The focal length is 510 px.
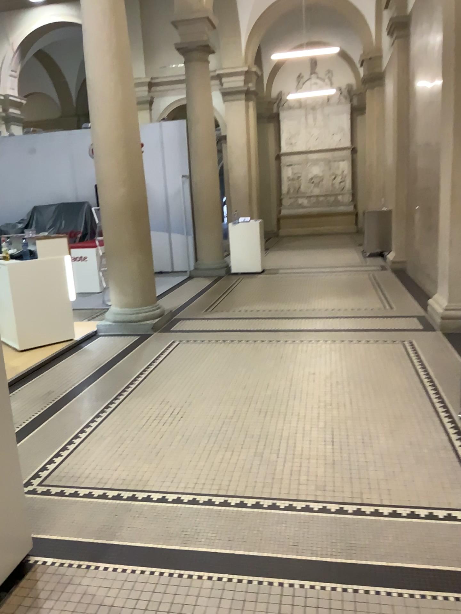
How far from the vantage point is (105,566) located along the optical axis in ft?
6.99

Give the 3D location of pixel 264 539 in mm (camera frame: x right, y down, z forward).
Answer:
(151, 1046, 2234)

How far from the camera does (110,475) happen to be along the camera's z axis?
2.83m

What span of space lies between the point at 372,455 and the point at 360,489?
365 mm

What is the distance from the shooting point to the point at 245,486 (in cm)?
265

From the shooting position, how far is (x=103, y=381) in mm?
4344

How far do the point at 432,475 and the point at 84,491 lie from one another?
1.81 m

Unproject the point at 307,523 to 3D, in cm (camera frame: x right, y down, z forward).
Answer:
(35, 102, 233)

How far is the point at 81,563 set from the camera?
216 cm

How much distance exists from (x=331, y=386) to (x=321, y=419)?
0.61 metres

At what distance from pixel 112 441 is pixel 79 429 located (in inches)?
12.9

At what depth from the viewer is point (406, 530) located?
224cm

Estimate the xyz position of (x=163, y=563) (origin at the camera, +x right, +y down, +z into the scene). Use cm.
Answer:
(-27, 109, 212)

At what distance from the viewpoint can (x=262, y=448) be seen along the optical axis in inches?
120

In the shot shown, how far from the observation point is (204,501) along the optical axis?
100 inches

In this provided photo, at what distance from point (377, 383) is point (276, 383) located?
778mm

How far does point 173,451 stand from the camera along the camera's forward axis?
3.08 metres
